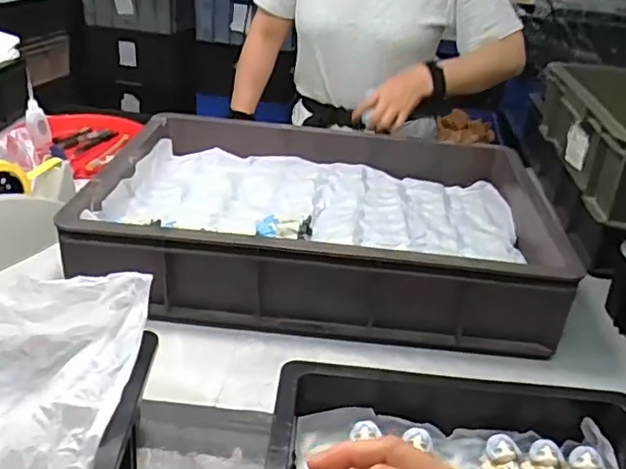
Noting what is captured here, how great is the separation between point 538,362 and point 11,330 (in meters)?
0.497

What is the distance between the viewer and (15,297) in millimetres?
468

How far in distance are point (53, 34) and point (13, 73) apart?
45.8cm

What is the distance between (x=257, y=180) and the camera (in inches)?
33.81

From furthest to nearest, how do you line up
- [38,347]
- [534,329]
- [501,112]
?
[501,112] → [534,329] → [38,347]

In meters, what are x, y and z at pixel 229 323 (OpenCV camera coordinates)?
(-0.091, 0.097, 0.669)

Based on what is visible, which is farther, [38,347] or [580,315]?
[580,315]

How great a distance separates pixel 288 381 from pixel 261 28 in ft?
2.527

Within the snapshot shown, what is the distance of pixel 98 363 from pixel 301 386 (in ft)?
0.527

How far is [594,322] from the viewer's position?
2.196 feet

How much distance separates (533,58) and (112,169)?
132.3 centimetres

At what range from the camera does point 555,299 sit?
0.584 m

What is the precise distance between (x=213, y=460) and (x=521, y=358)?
33.4cm

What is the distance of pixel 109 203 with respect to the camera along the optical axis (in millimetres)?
713

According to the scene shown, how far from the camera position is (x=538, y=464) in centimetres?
47.6

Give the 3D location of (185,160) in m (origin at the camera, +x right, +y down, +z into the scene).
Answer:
(-0.188, -0.109, 0.906)

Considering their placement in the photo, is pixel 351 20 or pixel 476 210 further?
pixel 351 20

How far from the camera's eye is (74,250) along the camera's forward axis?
64.8 centimetres

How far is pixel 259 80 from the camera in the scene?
1111 millimetres

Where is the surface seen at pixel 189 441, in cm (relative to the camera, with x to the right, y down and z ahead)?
(-11.0, 18.4, 54.6)

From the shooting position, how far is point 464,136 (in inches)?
70.80

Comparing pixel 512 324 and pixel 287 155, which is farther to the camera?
pixel 287 155

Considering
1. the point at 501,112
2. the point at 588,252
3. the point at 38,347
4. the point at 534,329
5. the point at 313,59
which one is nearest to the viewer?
the point at 38,347
